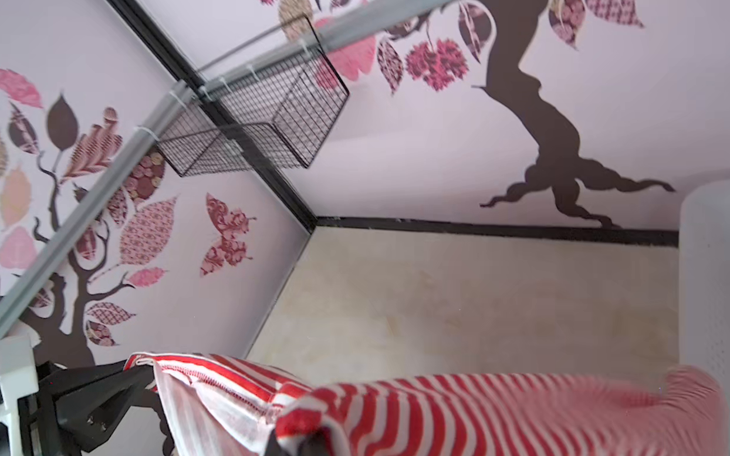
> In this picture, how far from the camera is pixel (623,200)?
636 mm.
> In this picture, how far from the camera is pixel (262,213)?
959 mm.
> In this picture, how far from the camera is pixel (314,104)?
698 mm.
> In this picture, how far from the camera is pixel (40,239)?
584 mm.
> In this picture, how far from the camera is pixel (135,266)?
718 mm.
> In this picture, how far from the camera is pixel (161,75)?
741 mm.
